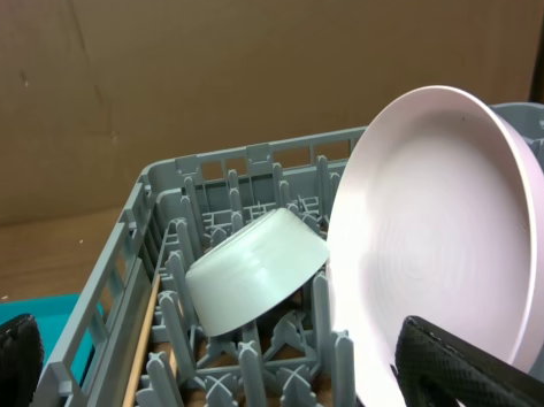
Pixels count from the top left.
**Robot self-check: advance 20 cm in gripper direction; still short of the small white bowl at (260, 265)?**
No

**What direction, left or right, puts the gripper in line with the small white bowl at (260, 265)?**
Right, judging by the image.

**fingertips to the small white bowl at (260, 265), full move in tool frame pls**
The gripper should go 2.7 cm to the right, 6.7 cm down and 12.8 cm forward.

